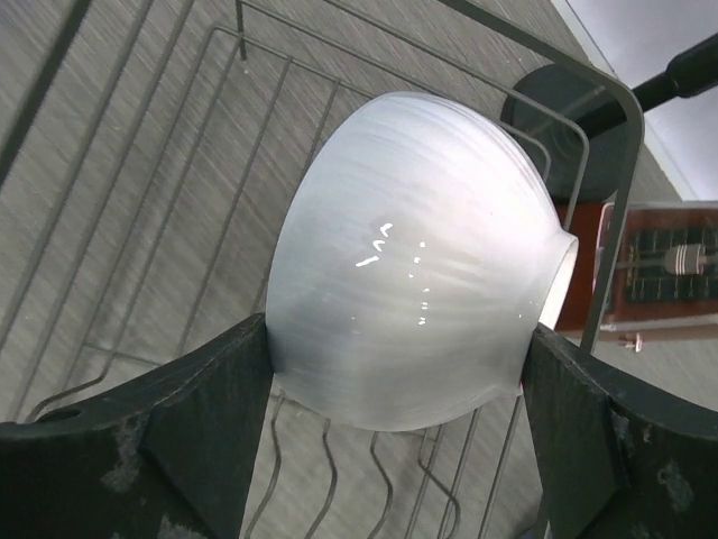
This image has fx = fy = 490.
- How much jaw opening does the white bowl require, in centimeters?
= 7
- Say which is nearer to the lens: the rack or the white bowl.
= white bowl
